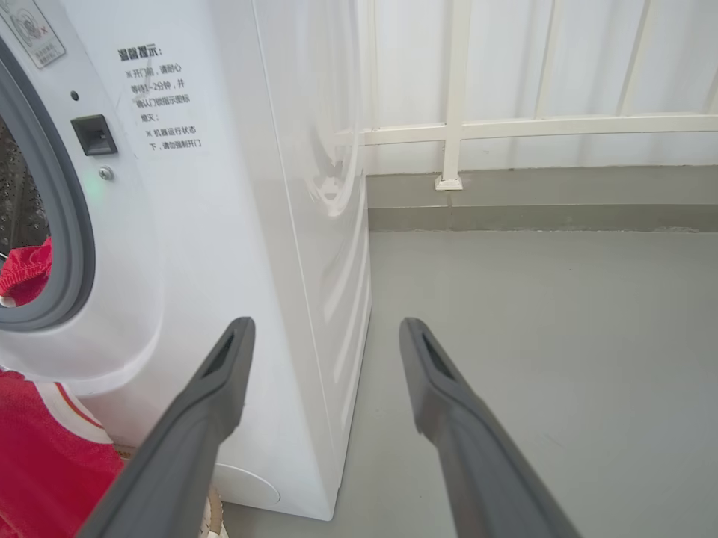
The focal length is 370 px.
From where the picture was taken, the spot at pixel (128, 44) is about 0.169 m away.
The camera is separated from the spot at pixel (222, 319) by 0.253 m.
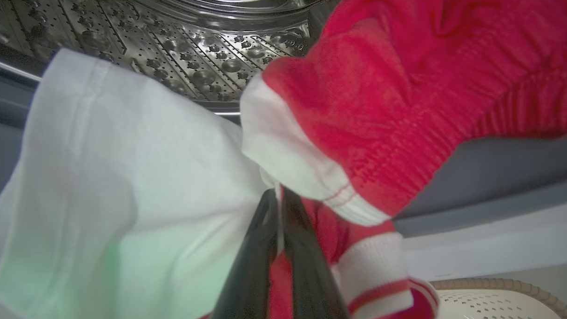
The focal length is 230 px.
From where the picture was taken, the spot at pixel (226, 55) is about 0.325 m away.
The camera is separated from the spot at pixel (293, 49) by 0.336 m.
